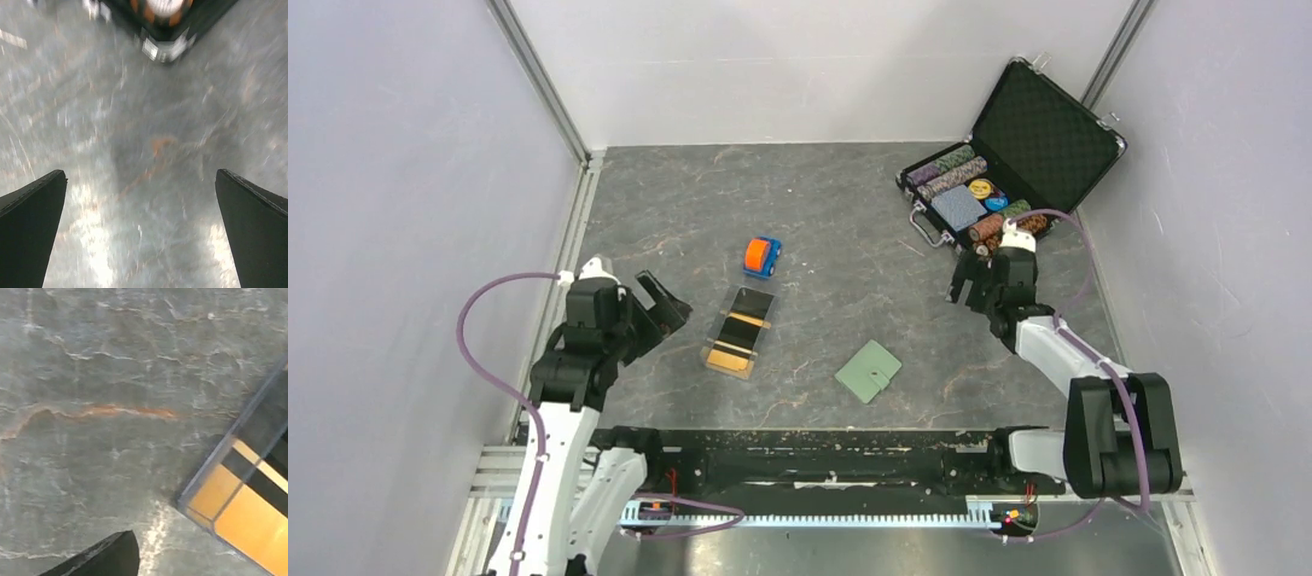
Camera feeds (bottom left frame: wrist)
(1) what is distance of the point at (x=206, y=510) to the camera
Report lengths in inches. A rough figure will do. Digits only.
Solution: 12
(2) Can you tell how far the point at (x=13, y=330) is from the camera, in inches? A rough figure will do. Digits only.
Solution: 11
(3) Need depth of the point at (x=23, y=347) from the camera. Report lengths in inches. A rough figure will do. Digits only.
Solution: 11
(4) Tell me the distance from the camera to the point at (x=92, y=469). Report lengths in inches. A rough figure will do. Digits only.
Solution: 12
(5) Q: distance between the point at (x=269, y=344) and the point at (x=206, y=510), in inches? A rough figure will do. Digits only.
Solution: 4
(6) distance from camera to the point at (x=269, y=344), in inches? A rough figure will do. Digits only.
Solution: 13
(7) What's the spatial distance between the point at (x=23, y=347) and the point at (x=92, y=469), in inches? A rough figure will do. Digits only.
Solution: 3
